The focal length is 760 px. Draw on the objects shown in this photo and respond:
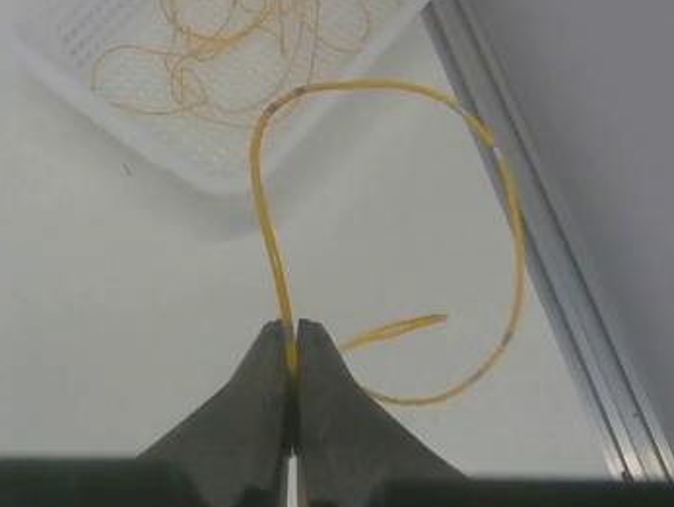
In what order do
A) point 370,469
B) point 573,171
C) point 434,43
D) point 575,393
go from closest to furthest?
point 370,469, point 575,393, point 573,171, point 434,43

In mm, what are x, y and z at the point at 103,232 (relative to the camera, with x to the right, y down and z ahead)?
(-196, -20, 639)

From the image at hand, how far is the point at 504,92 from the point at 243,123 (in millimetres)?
246

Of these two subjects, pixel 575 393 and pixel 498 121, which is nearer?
pixel 575 393

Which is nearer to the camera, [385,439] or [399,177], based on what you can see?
[385,439]

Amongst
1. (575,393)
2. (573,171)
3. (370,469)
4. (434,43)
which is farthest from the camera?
(434,43)

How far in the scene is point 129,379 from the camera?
0.584 metres

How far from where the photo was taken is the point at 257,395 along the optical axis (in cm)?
10.2

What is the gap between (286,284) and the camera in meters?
0.615

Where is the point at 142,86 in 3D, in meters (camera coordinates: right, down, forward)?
(-0.176, -0.155, 0.691)

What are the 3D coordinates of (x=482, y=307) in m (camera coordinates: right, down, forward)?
(0.118, 0.042, 0.625)

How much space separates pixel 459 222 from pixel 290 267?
0.149m

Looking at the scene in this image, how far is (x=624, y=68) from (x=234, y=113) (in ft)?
1.065

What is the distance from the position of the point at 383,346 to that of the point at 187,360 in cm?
15.4

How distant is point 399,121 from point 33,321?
360 mm

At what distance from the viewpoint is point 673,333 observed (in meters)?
0.588

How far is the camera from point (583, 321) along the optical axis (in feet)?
2.082

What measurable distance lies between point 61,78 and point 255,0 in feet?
0.795

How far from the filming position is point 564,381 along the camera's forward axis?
60.2 centimetres

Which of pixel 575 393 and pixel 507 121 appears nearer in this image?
pixel 575 393

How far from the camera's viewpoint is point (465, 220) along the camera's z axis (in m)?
0.659

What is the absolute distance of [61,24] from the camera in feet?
2.115

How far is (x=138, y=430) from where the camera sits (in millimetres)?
569
